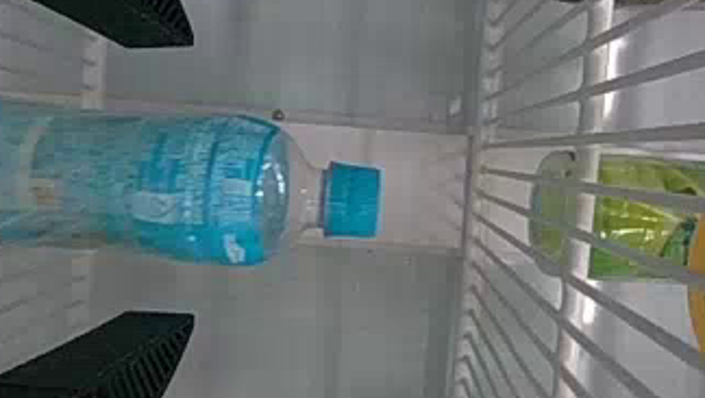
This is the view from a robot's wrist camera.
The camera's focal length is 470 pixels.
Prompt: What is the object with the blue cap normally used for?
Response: Holding a drink

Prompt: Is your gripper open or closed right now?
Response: Open

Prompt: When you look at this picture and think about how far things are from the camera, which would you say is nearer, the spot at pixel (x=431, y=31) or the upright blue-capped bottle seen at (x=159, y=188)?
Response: upright blue-capped bottle seen at (x=159, y=188)

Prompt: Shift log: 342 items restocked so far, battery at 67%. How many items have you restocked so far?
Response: I have restocked 342 items so far.

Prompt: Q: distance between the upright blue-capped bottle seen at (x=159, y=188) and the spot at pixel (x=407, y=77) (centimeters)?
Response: 22.4

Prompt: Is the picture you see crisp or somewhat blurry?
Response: Somewhat blurry

